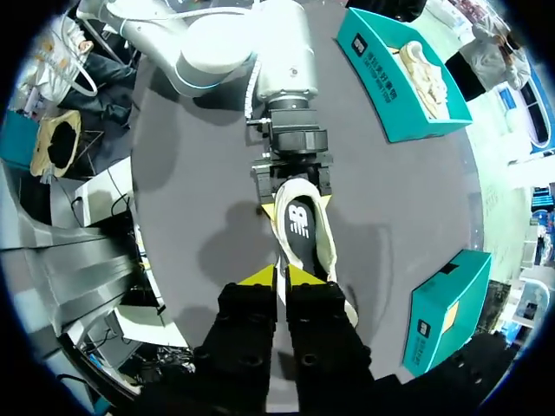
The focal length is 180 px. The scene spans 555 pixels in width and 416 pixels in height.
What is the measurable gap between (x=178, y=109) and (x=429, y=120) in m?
0.54

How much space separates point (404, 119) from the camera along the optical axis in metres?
0.30

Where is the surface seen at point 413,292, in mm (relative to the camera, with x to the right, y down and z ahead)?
(360, 255, 358)

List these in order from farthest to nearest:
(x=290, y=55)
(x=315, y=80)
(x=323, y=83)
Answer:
(x=323, y=83) > (x=315, y=80) > (x=290, y=55)

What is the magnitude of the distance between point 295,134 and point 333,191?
18.8 centimetres

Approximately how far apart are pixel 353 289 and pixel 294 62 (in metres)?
0.44

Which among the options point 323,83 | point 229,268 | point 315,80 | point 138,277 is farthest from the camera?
point 138,277

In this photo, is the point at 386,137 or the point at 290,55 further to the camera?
the point at 386,137

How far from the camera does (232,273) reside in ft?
1.11

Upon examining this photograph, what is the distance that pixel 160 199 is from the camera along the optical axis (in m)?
0.33

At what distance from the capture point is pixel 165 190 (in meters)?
0.34

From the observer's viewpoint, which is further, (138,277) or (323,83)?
(138,277)

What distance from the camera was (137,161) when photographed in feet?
1.09

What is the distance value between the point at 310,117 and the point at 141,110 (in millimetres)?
436

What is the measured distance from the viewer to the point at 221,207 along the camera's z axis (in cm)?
34.4

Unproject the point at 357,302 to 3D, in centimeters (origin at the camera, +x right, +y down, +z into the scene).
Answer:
(17.7, 24.1, 35.2)

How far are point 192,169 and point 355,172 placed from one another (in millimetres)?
343

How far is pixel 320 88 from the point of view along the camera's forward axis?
373 millimetres

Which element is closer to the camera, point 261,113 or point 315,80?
point 315,80

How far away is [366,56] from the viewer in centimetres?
31.7

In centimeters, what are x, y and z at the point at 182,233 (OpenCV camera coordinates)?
(-20.3, 7.0, 33.5)

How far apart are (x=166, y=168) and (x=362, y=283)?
0.50 m

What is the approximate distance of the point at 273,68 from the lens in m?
0.21
